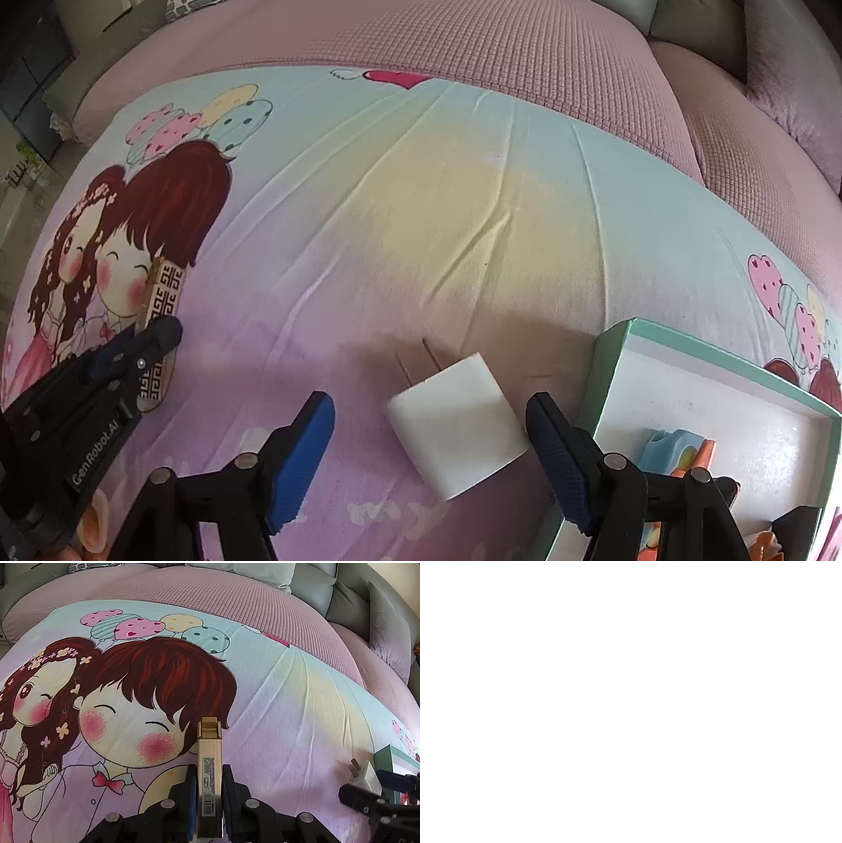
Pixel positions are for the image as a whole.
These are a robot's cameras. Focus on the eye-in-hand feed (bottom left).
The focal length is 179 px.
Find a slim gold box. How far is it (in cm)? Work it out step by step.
Position in the image: (209, 777)
Edges: (197, 777), (221, 777)
Size in the image = 221 - 197 = 24 px
True size ~ 1.5 cm
Distance = focal length * true size / size in the image = 179 * 1.5 / 24 = 11.2 cm
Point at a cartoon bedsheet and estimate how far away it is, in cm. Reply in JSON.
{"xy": [295, 714], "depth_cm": 16.1}
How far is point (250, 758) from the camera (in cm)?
13.1
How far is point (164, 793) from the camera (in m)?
0.111
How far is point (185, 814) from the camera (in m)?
0.075
